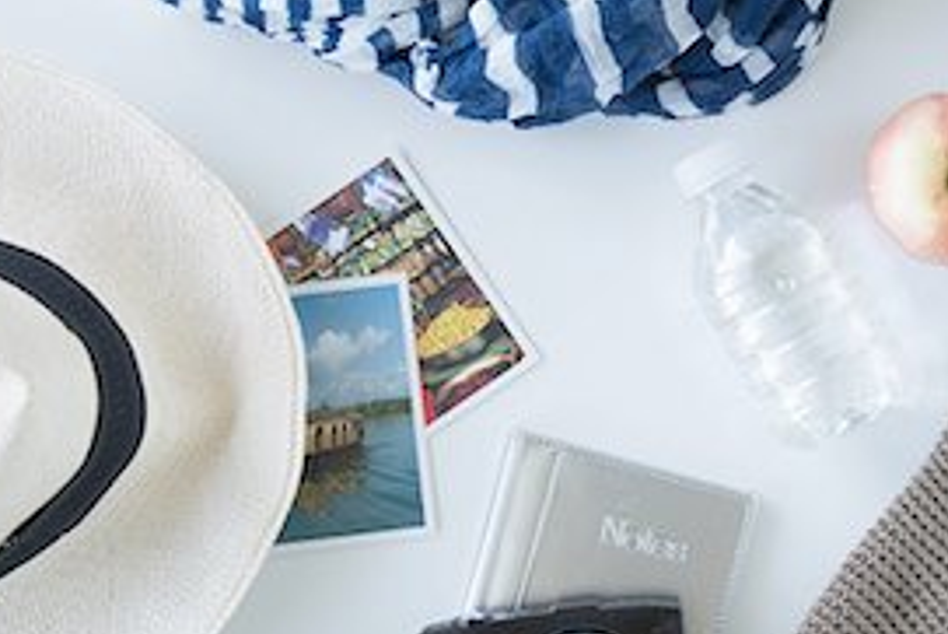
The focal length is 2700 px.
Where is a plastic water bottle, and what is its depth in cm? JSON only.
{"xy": [781, 302], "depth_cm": 115.7}
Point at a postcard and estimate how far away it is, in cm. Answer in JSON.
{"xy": [428, 271], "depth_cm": 112.2}
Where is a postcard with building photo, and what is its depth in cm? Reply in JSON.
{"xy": [358, 415], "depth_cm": 111.5}
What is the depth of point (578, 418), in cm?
112.4
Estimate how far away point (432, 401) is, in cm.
111.8
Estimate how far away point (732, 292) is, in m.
1.145
